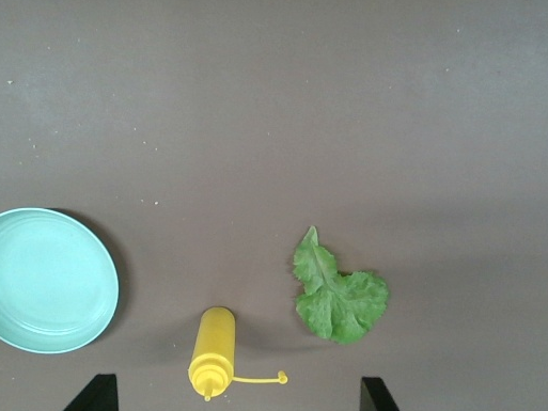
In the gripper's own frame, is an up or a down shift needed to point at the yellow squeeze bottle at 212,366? Down.
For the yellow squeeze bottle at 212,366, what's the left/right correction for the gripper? 1.9 in to the left.
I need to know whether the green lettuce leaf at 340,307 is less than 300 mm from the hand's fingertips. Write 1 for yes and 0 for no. 0
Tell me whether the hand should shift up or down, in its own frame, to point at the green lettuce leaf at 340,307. Down.
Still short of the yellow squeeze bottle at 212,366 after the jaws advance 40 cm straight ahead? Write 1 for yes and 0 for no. 0
